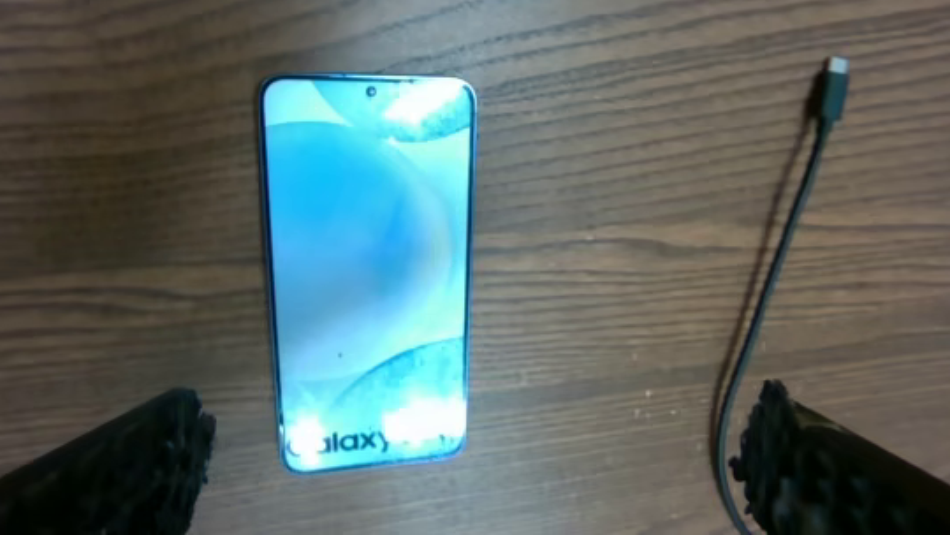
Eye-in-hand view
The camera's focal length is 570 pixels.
Before the grasp: does the phone fit within a 4.7 centimetres grip aperture?
Answer: No
